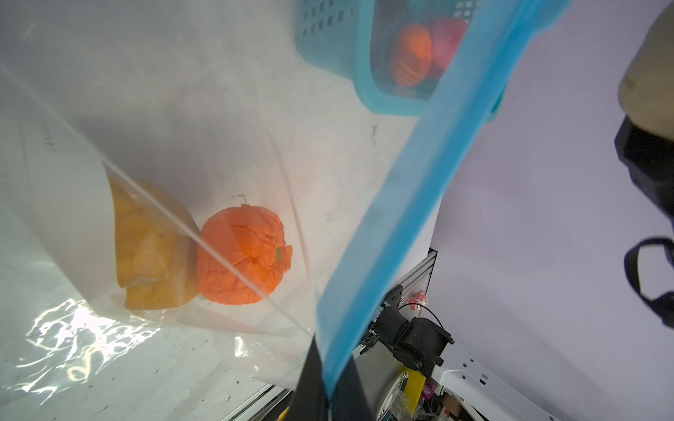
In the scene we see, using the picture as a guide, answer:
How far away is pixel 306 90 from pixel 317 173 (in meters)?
0.085

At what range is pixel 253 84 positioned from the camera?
0.199m

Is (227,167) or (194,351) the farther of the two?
(194,351)

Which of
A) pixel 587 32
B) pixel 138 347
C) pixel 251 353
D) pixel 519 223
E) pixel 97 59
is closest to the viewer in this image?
pixel 97 59

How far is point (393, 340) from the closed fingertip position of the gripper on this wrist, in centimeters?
45.2

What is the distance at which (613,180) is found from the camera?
0.469 metres

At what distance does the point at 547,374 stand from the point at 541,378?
0.065 feet

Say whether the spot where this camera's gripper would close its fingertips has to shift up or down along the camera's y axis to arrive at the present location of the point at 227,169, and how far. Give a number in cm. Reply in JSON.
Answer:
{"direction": "up", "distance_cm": 8.2}

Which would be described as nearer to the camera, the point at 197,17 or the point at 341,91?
the point at 197,17

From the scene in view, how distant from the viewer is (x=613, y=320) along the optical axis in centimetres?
51.5

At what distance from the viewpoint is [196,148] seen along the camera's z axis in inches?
7.25

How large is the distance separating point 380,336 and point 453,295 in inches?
14.72

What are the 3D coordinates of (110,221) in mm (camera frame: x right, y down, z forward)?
(-150, 9, 160)

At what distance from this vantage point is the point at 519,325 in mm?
641

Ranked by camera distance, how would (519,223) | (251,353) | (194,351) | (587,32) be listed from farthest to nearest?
1. (519,223)
2. (587,32)
3. (251,353)
4. (194,351)

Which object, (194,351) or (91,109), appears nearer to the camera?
(91,109)

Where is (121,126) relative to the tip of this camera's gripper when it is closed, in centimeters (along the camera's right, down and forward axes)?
(-13.3, -9.9, 5.6)

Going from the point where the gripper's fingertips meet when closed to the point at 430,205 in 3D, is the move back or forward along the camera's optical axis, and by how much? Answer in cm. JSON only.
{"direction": "back", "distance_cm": 2.0}

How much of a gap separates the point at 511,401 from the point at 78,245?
562 mm

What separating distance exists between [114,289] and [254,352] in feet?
0.594

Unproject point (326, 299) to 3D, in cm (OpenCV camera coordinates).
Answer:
(-0.2, 3.5, 9.5)

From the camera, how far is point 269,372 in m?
0.331

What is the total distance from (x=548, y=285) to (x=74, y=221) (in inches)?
32.66

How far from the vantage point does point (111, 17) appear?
0.134 m

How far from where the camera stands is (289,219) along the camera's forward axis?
0.273 metres

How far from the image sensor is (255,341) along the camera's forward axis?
29.5cm

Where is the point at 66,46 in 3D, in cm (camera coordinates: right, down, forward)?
(-14.2, -8.1, 12.6)
